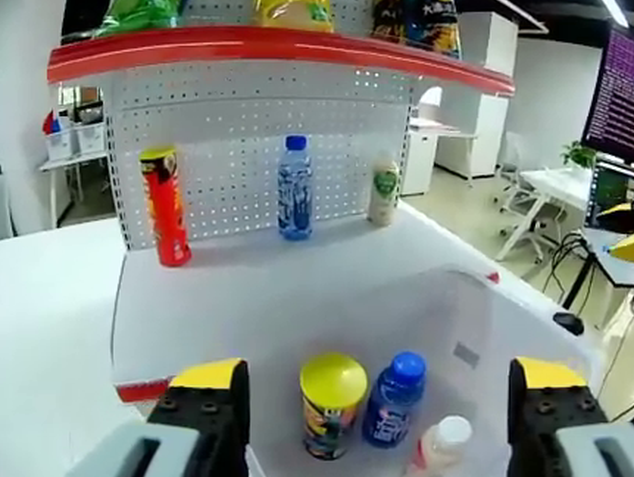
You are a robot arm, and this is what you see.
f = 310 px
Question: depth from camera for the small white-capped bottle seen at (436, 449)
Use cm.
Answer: 27.2 cm.

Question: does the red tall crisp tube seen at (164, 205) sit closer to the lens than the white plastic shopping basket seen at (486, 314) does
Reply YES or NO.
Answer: NO.

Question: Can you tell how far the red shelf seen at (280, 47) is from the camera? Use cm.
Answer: 27.7 cm.

